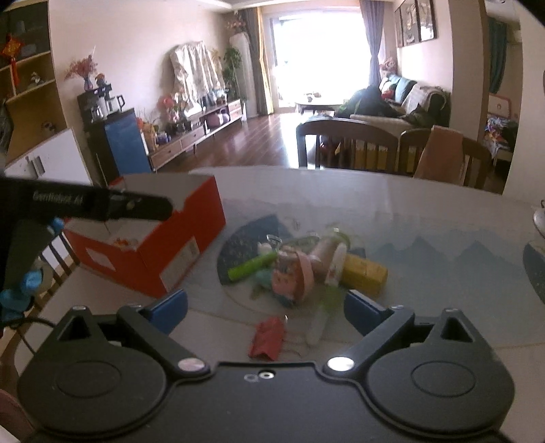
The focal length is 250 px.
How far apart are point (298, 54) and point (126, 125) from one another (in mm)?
3572

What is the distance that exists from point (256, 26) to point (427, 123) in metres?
3.904

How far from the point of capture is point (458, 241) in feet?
1.227

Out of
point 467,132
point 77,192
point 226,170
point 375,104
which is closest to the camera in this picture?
point 77,192

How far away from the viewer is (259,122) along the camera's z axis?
4284mm

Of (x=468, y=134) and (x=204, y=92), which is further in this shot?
(x=204, y=92)

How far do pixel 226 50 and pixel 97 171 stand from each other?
326.4 cm

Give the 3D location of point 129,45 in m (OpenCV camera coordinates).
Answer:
(-1.573, -2.144, 1.974)

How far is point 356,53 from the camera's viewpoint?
11.577ft

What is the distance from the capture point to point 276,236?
45.0 centimetres

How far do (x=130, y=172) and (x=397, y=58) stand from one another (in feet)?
14.682

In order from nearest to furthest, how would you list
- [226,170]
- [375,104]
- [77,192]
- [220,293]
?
[77,192] < [220,293] < [226,170] < [375,104]

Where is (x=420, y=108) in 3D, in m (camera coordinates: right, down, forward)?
(1.189, -0.974, 1.542)

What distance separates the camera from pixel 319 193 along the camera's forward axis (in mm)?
552

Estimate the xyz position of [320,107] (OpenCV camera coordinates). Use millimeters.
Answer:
(681, -1632, 2970)

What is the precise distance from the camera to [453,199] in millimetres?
479

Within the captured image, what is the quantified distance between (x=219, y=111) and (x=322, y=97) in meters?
1.624

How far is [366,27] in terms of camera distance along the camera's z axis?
3114 mm

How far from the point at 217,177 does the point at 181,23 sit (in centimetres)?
361.6

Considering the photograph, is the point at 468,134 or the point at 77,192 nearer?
the point at 77,192

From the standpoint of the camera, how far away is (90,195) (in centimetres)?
12.6

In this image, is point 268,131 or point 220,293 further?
point 268,131

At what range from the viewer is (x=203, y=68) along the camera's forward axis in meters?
3.196
